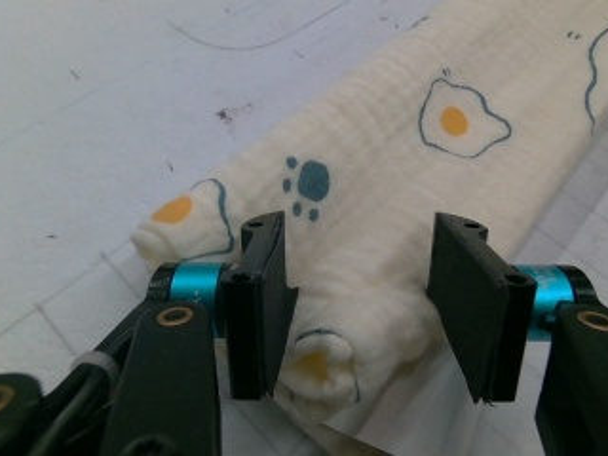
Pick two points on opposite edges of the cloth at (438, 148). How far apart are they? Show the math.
Real size ~ 6.8 cm
Edges: (363, 65), (521, 240)
Size in the image = sqrt((521 - 363)**2 + (240 - 65)**2) = 236 px
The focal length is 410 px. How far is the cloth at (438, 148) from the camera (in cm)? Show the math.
Distance = focal length * real size / size in the image = 410 * 6.8 / 236 = 11.8 cm
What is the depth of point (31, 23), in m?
0.160
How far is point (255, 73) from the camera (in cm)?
15.5
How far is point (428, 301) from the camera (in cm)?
9.4
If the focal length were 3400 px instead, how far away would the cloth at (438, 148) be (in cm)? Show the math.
Distance = focal length * real size / size in the image = 3400 * 6.8 / 236 = 98.0 cm
